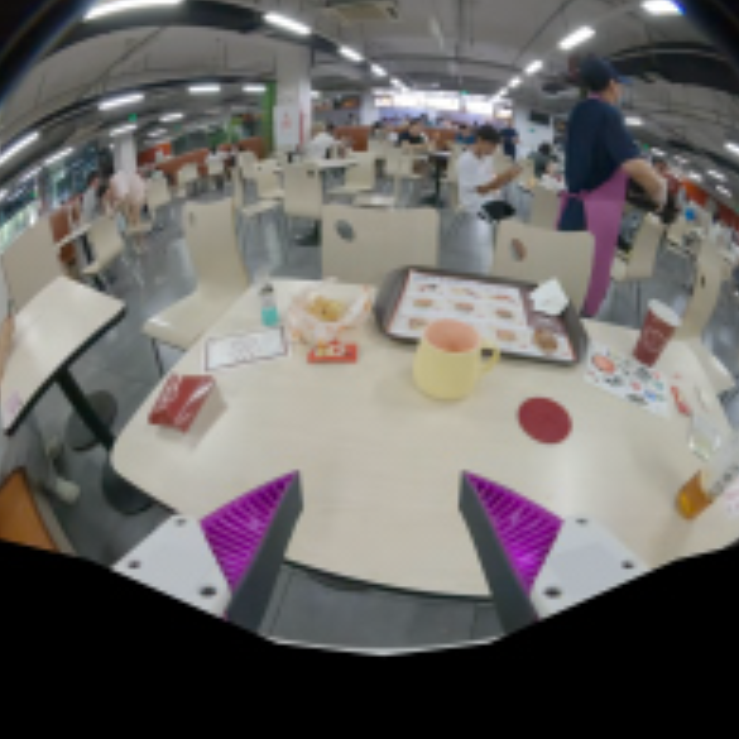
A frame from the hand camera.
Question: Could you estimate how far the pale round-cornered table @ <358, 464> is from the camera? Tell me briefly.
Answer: 40.8 centimeters.

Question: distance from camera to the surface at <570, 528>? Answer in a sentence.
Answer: The depth is 8.6 centimeters.

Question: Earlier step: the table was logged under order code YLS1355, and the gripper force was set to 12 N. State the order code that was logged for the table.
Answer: YLS1355

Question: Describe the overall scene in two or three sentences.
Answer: A gripper with two purple-faced fingers is held over a pale table in a large, busy dining hall. On the table are a yellow mug, a tray, a red paper cup, some food in a wrapper and several printed papers. Behind it are rows of pale chairs, seated people and a person standing in a purple apron.

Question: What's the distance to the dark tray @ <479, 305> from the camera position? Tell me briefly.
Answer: Close to 66.9 centimeters.

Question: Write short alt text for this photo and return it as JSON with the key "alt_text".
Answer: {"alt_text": "Wide-angle view of a gripper above a cafeteria table with a mug, a tray and food packaging, with diners in the background"}

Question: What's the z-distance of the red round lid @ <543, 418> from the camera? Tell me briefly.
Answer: Around 44.7 centimeters.

